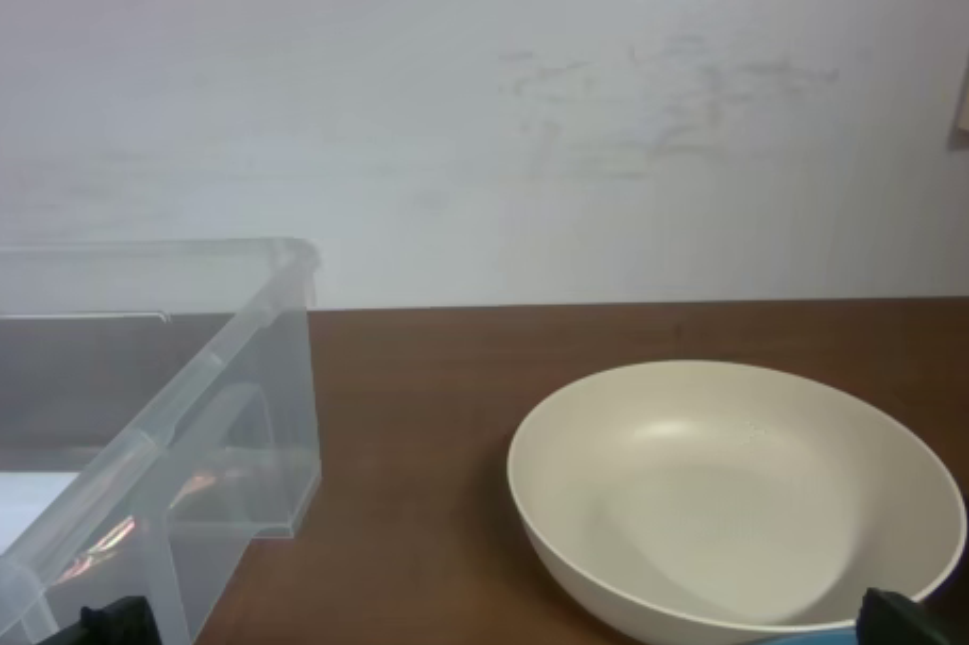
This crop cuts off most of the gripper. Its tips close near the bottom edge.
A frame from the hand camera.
Input: How far should the end effector advance along its axis to be level with the container located at x=69, y=424, in millimetres?
Output: 299 mm.
Input: What is the current distance between the fingertips and the white bowl located at x=727, y=492, in millimetres?
Output: 315 mm.
Input: how far sideways is the container located at x=69, y=424 from the tool tip
(in millimetres)
Output: 262 mm to the left.
